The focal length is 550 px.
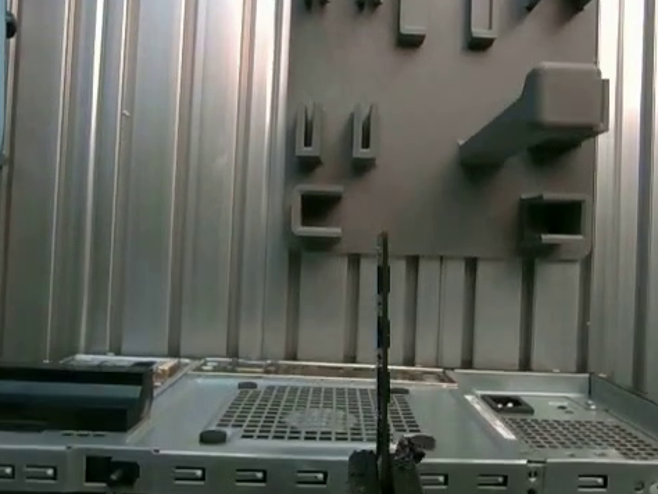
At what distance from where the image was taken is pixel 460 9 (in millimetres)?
364

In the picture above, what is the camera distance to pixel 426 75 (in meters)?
0.365

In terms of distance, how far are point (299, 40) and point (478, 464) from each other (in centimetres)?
28.4

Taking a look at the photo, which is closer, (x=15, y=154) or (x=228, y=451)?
(x=228, y=451)

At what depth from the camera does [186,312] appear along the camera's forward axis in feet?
1.215

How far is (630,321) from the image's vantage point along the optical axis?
367 mm

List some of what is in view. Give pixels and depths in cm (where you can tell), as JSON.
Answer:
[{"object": "stick", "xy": [382, 308]}, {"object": "tray", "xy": [446, 88], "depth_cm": 36.4}]

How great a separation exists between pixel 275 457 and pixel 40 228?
10.24 inches

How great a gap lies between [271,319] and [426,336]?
0.105 m

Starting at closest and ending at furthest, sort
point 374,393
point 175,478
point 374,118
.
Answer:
point 175,478
point 374,393
point 374,118

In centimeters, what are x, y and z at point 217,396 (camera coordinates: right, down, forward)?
(-5.6, 7.5, 27.7)

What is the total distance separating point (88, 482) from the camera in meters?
0.202

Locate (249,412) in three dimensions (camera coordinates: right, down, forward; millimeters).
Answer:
(-36, 76, 252)

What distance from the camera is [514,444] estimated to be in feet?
0.715

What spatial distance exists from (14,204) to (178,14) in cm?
16.9

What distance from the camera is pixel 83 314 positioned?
37.1cm

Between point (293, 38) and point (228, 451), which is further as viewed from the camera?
point (293, 38)

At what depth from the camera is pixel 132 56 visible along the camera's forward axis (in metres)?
0.374
